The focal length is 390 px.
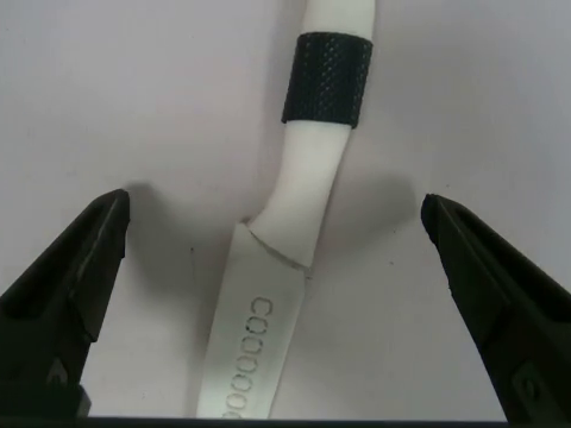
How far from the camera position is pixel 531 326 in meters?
0.081

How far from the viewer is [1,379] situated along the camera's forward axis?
57 mm

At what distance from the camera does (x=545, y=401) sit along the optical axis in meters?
0.078

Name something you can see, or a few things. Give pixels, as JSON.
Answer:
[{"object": "knife", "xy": [300, 203]}]

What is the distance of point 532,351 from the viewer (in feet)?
0.265

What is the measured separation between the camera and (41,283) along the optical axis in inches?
3.04

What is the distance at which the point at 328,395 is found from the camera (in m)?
0.166

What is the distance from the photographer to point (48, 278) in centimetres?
7.9

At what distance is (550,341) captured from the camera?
0.250 ft
